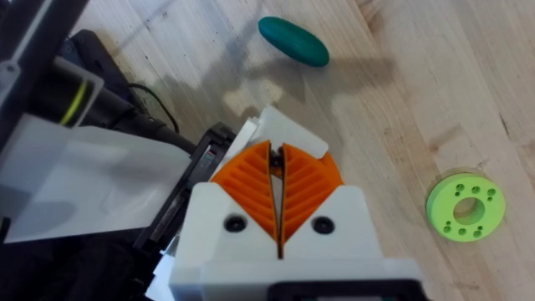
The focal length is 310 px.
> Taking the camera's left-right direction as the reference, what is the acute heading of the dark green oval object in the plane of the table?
25 degrees
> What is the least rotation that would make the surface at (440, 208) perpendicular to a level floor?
87 degrees
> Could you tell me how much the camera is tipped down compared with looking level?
75 degrees
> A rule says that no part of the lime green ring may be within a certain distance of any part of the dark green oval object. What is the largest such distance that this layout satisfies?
0.205 m
